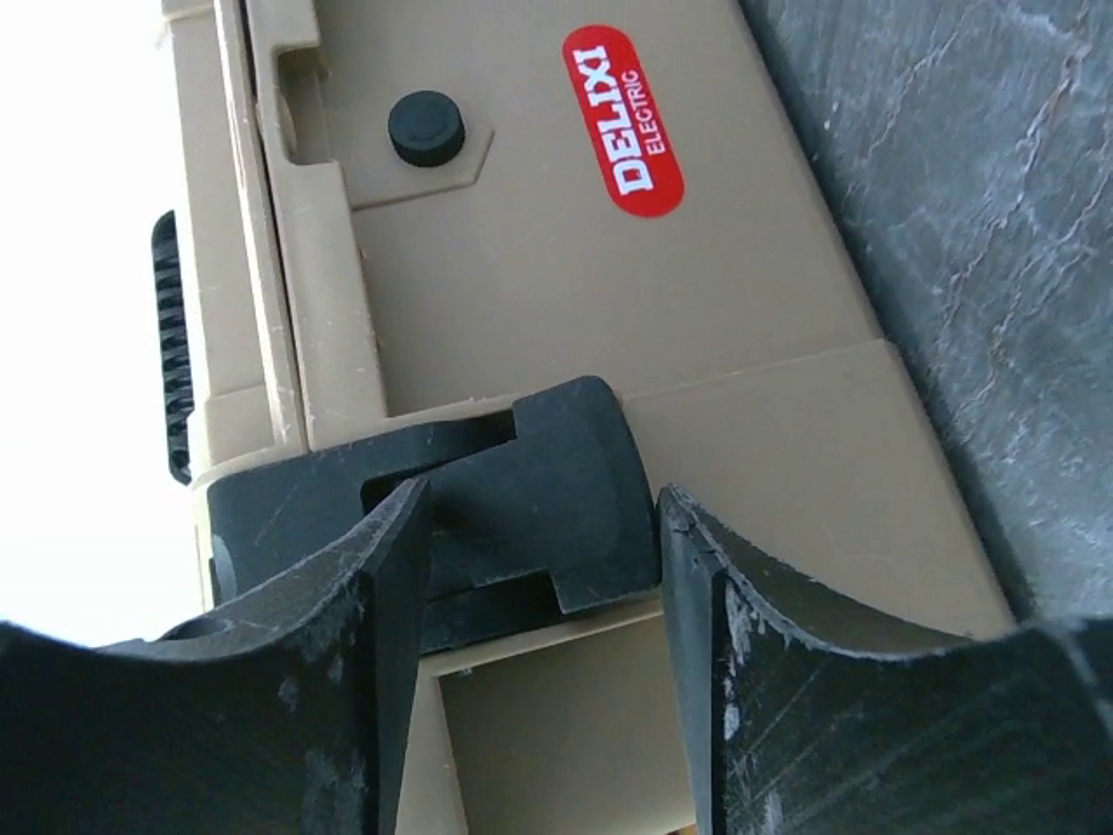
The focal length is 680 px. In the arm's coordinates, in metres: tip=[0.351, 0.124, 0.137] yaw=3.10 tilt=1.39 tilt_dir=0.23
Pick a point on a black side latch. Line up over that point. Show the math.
Black side latch: at (543, 503)
Where the gripper would land: (543, 500)
Gap right in the image ≈ 0.001 m
Gap up in the image ≈ 0.000 m
Image right, in the arm's axes = (cos(yaw), sin(yaw)) = (cos(3.10), sin(3.10)) = (-0.999, 0.042)
Image up, in the arm's axes = (-sin(yaw), cos(yaw)) = (-0.042, -0.999)
Move = gap right × image right + gap up × image up = 0.001 × (-0.999, 0.042) + 0.000 × (-0.042, -0.999) = (-0.001, 0.000) m
Target = tip + move = (0.351, 0.124) + (-0.001, 0.000) = (0.350, 0.124) m
Length of the move = √((-0.001)² + 0.000²) = 0.001 m
Lined up to begin with (within 0.02 m)? 0.001 < 0.02, so yes
